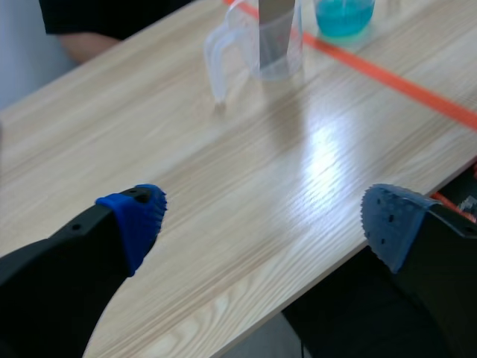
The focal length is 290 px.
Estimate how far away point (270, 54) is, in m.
0.356
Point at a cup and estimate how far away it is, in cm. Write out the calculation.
Position in the image: (269, 42)
Opposite edges: (204, 51), (302, 51)
Size in the image = 302 - 204 = 98 px
Real size ~ 12.5 cm
Depth = focal length * real size / size in the image = 290 * 12.5 / 98 = 37.0 cm
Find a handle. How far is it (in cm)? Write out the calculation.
Position in the image: (222, 36)
Opposite edges: (211, 86), (225, 23)
Size in the image = sqrt((225 - 211)**2 + (86 - 23)**2) = 65 px
Real size ~ 7.6 cm
Depth = focal length * real size / size in the image = 290 * 7.6 / 65 = 33.9 cm
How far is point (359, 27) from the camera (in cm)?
39.9
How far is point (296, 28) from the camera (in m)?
0.342
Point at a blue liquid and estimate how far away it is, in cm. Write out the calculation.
Position in the image: (341, 18)
Opposite edges: (317, 18), (370, 18)
Size in the image = 370 - 317 = 53 px
Real size ~ 7.2 cm
Depth = focal length * real size / size in the image = 290 * 7.2 / 53 = 39.4 cm
